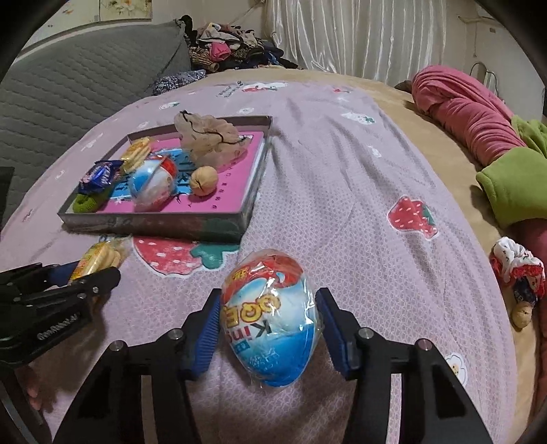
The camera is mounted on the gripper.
Measured from the camera, the spot at [327, 382] is 3.9 inches away.
In this image, the depth of the spot at [439, 182] is roughly 9.3 inches.
Looking at the spot at [241, 59] and the spot at [300, 346], the one further back is the spot at [241, 59].
Going straight from the spot at [241, 59] to the spot at [327, 382] covers 75.4 inches.
The depth of the spot at [214, 244] is 7.2 inches.
The vector from the spot at [300, 346] to the spot at [214, 244] has a length of 5.0 inches.
